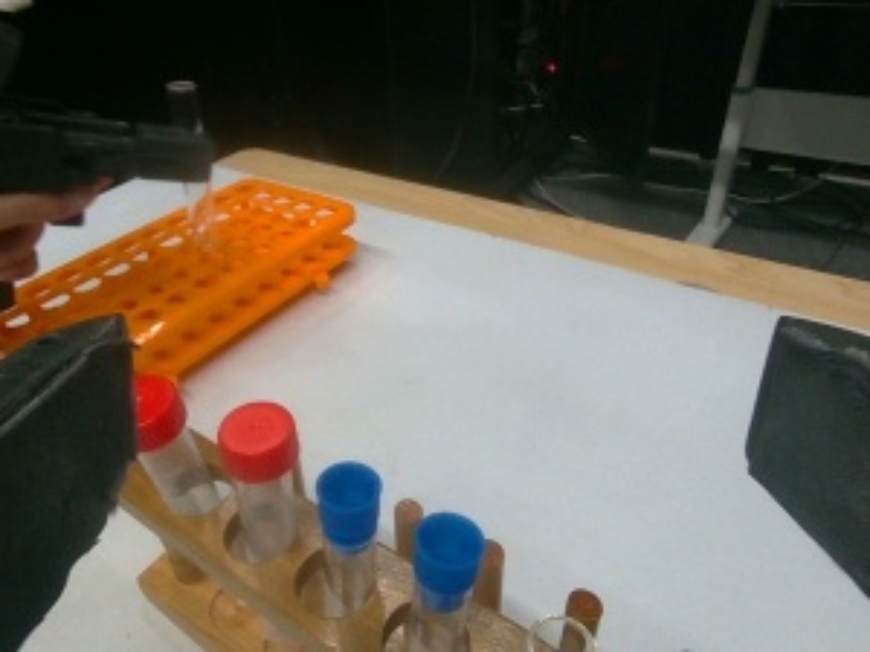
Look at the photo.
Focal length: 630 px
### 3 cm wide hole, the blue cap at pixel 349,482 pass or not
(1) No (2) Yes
2

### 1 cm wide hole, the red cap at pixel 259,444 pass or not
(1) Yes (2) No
2

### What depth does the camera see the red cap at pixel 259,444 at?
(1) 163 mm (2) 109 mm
1

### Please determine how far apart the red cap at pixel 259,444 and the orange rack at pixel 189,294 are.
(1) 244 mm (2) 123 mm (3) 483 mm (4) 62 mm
1

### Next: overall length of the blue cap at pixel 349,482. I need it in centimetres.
2.1 cm

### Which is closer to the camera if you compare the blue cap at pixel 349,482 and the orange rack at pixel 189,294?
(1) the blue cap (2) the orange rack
1

